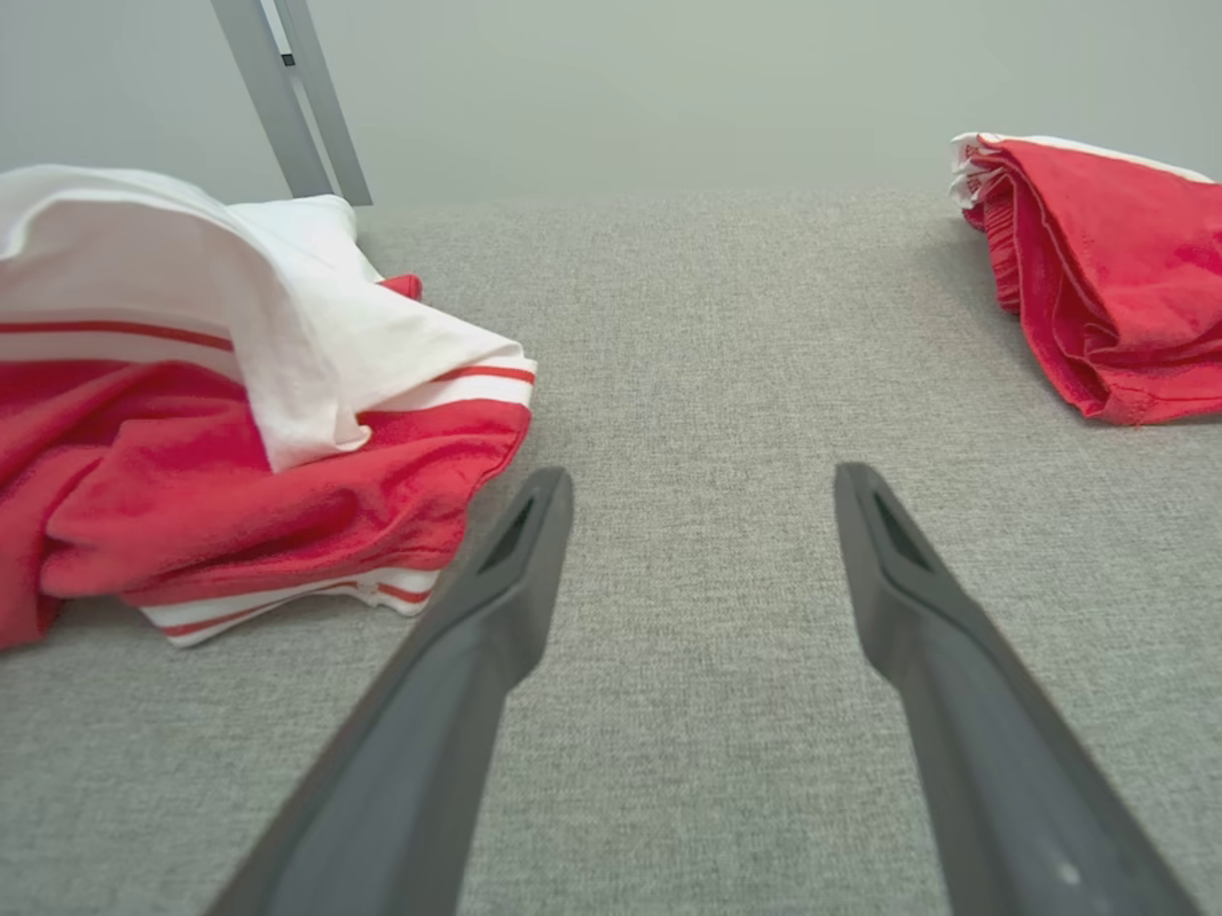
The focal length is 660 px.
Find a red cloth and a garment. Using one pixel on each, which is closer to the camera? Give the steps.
Red cloth: pixel (1191, 312), depth ≈ 22.1 cm
Garment: pixel (170, 423), depth ≈ 16.8 cm
Depths: 16.8 < 22.1
Closer to the camera: garment
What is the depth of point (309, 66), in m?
0.613
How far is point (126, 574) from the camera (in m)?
0.152
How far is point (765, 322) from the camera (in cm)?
27.3
